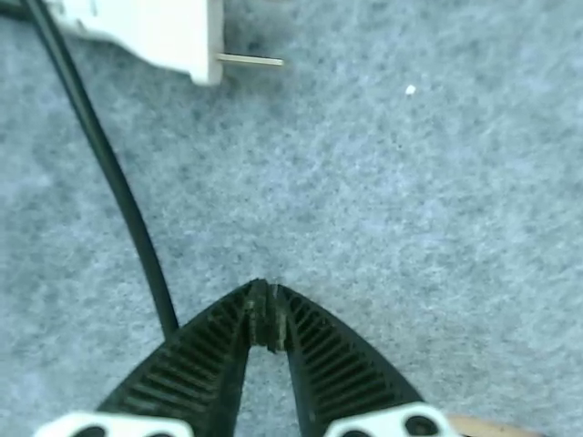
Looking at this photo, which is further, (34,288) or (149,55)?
(34,288)

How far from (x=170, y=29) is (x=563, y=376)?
147 millimetres

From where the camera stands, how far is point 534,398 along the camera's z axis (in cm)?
13.3

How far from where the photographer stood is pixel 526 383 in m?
0.130

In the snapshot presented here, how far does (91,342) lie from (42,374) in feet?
0.077

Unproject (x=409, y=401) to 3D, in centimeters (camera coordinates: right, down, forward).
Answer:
(2.1, 3.5, 8.0)

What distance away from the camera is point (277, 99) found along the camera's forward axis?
0.326 feet

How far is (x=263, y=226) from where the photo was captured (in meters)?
0.112

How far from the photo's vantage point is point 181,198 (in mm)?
109

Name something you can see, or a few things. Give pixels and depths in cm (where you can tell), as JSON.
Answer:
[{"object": "loose plug", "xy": [156, 31], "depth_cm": 8.3}, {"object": "black cord", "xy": [110, 174]}]

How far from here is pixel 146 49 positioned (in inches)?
3.34

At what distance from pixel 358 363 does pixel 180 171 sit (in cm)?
6.4

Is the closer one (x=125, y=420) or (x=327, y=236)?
(x=125, y=420)

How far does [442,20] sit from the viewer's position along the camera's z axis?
0.302ft

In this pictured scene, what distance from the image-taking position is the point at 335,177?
0.107 m

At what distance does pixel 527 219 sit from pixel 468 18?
5.4 cm

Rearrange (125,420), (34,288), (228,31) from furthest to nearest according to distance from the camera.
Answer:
(34,288) > (228,31) > (125,420)

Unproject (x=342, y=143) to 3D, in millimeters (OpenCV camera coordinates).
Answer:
(10, -19, 103)
